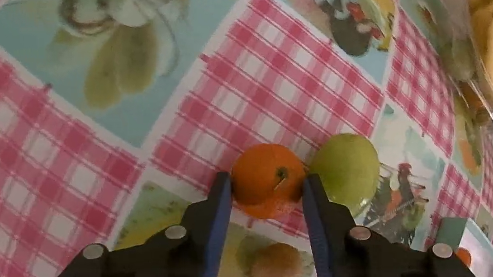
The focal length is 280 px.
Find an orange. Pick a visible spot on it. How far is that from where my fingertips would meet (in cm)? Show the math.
Where the fingertips would meet: at (263, 179), depth ~ 13.1 cm
Orange: at (267, 180), depth ~ 11.7 cm
Forward = object depth - fingertip depth = 11.7 - 13.1 = -1.4 cm
Right of the fingertips ~ 0.2 cm
Down from the fingertips ~ -0.3 cm
Total distance = sqrt(forward**2 + right**2 + down**2) = sqrt((-1.4)**2 + 0.2**2 + (-0.3)**2) = 1.4 cm
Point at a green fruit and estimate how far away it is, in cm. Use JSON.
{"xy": [346, 171], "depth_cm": 13.4}
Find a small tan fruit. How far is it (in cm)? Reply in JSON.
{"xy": [276, 267], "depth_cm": 11.8}
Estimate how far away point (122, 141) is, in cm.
11.5
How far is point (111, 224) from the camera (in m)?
0.104
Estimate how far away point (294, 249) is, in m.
0.127
